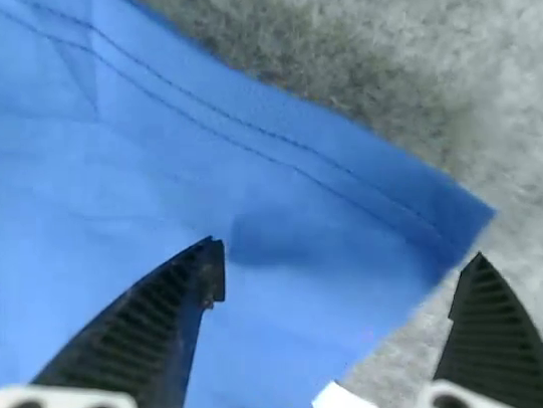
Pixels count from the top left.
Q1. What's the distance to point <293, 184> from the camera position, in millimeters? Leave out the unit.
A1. 138

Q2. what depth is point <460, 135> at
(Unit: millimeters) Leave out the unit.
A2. 130

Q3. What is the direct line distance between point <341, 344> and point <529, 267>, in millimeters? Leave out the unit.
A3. 65

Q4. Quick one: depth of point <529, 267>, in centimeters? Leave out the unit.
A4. 14.4

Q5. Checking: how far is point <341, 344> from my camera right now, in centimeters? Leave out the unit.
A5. 16.2

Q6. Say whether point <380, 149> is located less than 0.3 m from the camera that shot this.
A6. Yep.

